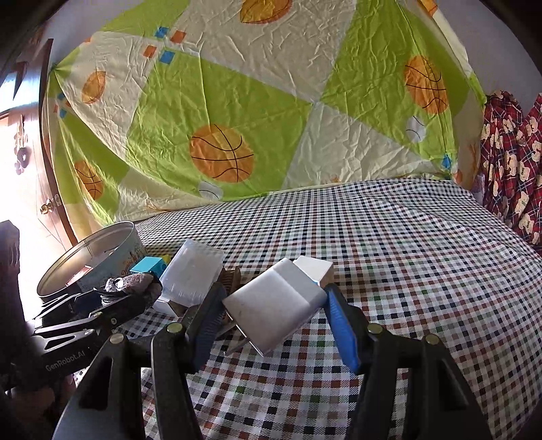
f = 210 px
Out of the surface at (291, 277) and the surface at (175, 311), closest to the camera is the surface at (291, 277).
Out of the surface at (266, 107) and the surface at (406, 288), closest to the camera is the surface at (406, 288).
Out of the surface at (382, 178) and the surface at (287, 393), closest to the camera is the surface at (287, 393).
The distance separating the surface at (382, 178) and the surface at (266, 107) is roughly 32.0 cm.
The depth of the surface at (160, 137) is 43.7 cm.
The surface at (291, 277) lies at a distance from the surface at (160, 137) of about 51.8 cm.
